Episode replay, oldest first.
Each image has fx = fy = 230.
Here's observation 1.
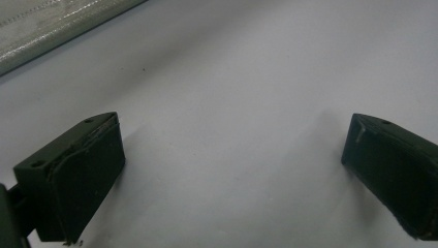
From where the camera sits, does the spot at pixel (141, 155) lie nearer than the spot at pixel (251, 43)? yes
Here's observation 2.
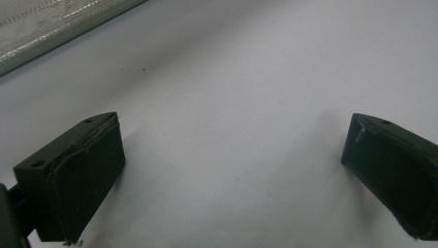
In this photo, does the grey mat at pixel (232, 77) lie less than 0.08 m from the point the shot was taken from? no
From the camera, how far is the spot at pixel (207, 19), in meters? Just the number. 0.131
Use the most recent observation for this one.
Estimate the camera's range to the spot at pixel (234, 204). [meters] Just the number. 0.093
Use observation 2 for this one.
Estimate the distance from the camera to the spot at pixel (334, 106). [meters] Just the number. 0.111
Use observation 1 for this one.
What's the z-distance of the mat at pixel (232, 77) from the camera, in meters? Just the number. 0.116
